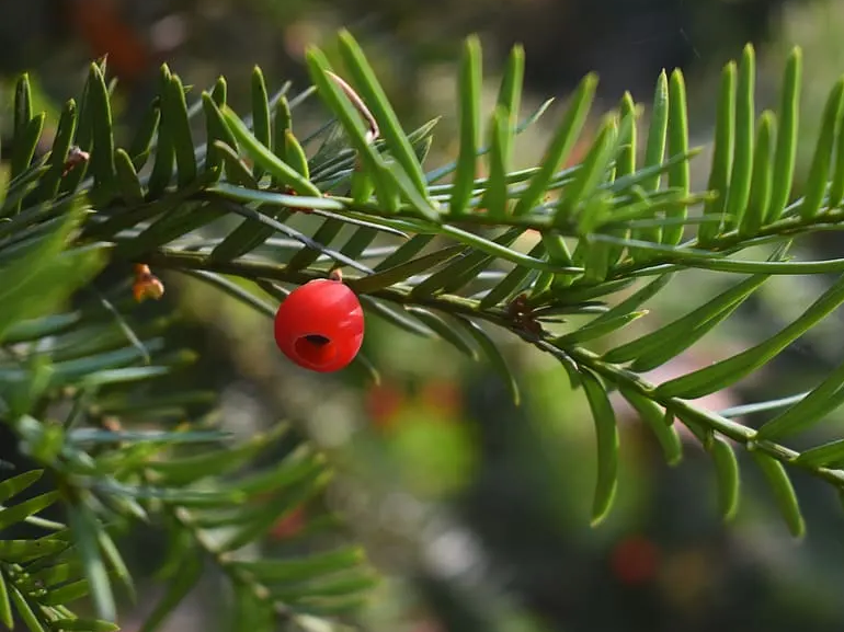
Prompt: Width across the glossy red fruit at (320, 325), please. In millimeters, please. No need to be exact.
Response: 11 mm

